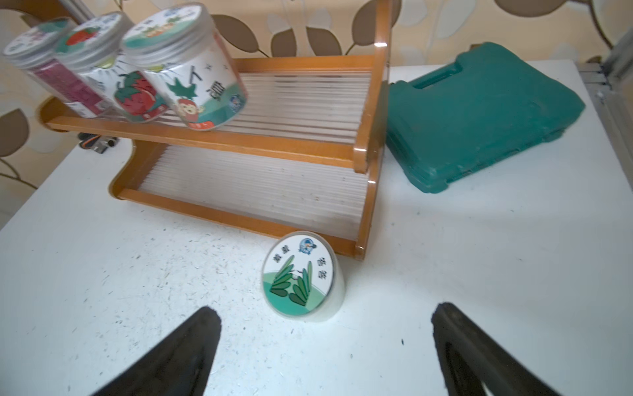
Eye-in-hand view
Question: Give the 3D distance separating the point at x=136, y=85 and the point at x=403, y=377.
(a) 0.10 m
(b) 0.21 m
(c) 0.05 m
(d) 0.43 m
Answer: d

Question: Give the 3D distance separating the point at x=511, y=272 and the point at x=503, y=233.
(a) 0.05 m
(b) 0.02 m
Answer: a

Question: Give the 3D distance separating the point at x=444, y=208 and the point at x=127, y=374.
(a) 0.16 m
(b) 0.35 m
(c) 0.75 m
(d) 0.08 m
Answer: b

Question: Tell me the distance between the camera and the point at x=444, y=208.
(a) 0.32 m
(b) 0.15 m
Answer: a

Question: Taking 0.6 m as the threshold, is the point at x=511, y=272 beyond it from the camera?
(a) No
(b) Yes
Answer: a

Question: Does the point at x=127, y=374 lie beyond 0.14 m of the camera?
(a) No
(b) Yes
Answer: a

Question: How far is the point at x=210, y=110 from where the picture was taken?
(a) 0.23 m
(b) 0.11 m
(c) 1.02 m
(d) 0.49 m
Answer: a

